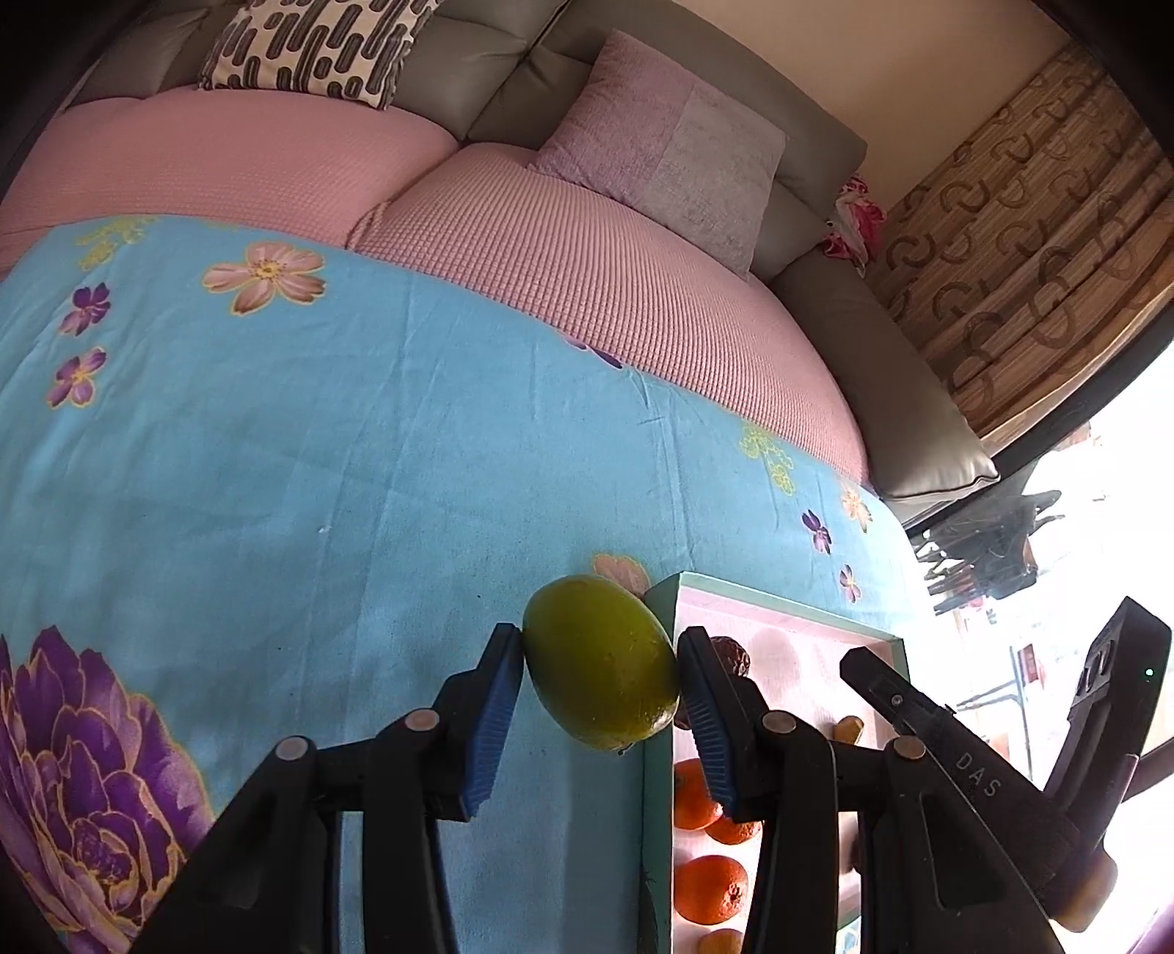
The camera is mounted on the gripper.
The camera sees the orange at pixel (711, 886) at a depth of 15.1 cm.
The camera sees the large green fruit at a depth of 10.7 cm.
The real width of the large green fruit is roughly 3.8 cm.
